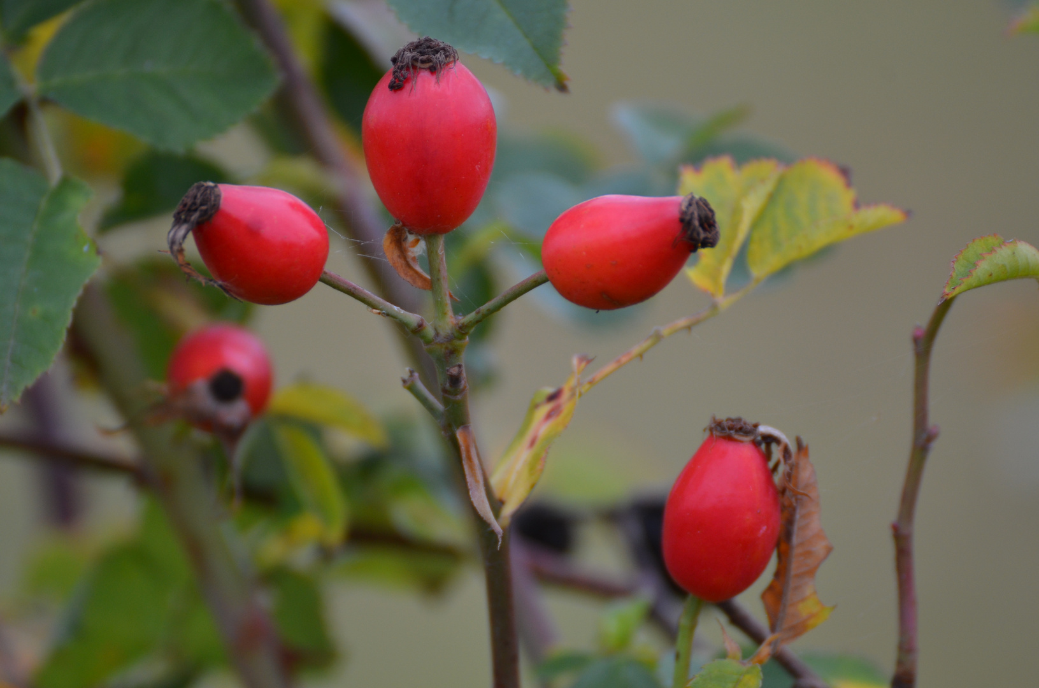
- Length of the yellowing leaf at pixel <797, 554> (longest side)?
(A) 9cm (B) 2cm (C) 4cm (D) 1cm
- B
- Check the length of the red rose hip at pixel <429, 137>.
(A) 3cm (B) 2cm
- B
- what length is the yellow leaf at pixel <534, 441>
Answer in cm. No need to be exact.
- 2cm.
